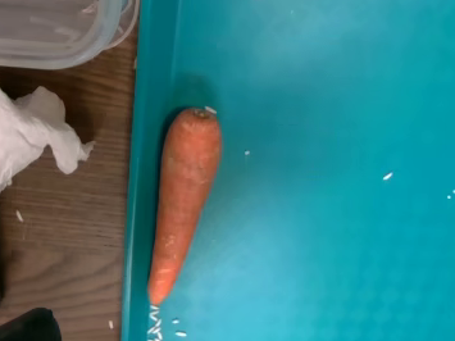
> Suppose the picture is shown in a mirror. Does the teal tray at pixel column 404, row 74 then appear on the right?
No
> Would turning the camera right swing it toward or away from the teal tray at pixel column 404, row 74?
Toward
